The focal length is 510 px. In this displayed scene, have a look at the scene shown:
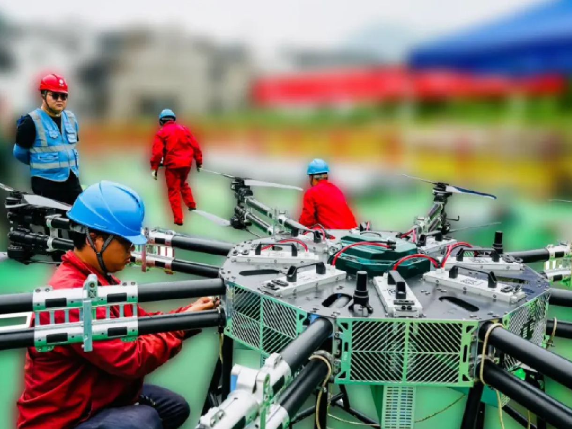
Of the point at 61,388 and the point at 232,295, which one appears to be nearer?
the point at 61,388

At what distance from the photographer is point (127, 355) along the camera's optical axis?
2022mm

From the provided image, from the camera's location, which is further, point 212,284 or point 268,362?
point 212,284

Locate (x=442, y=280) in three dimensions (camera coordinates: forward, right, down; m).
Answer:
(2.63, 0.81, 0.34)

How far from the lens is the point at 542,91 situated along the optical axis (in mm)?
5722

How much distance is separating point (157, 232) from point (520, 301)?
95.9 inches

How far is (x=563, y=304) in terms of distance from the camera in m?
2.68

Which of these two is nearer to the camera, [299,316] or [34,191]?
[299,316]

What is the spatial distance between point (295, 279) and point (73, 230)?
3.30ft

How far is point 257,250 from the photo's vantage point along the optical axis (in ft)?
9.74

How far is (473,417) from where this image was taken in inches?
88.3

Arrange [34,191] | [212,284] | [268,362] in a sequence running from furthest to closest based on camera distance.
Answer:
[34,191], [212,284], [268,362]

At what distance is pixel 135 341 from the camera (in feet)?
6.95

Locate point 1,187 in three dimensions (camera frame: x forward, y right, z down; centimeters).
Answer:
(482, -264, -25)

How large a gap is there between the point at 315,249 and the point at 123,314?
148cm

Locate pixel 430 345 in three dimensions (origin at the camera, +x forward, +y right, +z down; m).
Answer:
(2.13, 0.60, 0.55)

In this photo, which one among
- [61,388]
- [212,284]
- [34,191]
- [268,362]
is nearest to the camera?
[268,362]

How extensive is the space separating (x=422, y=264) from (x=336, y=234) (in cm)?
96

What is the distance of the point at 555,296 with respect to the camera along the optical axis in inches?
105

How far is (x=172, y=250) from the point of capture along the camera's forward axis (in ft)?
12.1

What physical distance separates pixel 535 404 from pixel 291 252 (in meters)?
1.55

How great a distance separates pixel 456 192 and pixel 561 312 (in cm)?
155

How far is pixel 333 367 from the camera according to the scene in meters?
2.13
